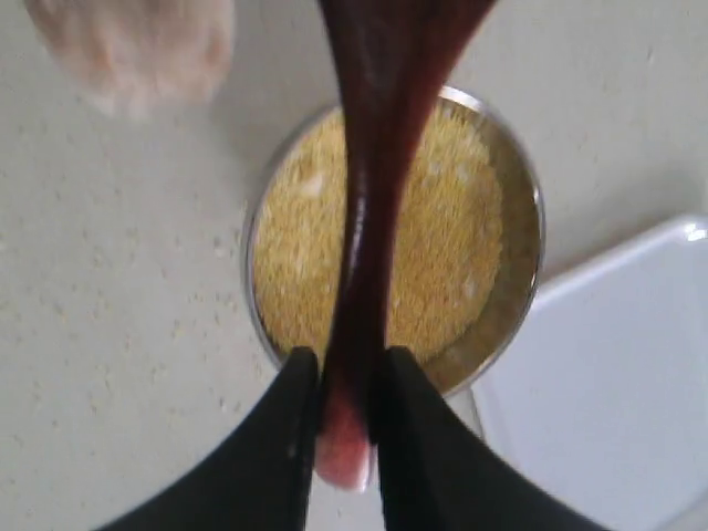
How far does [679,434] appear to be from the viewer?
0.407m

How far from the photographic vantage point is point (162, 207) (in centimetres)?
25.2

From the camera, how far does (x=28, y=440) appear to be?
0.257 m

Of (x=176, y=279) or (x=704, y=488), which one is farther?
(x=704, y=488)

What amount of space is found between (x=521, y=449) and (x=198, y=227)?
252mm

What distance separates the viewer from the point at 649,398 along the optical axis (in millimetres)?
388

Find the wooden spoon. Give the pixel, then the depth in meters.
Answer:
[358,220], 0.103 meters

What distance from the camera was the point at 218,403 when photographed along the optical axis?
28.4 cm

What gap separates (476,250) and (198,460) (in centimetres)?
18.0

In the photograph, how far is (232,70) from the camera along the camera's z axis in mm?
246

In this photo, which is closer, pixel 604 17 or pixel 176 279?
pixel 176 279

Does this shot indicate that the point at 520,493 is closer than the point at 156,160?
Yes

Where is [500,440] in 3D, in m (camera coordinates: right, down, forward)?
(0.094, 0.125, 0.347)

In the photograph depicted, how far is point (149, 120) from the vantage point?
0.241 m

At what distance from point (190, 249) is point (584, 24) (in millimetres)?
241

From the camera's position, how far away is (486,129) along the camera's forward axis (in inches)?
9.60

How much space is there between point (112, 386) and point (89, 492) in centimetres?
5.7

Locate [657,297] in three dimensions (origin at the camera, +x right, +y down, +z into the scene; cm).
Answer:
(20.4, 3.6, 36.8)
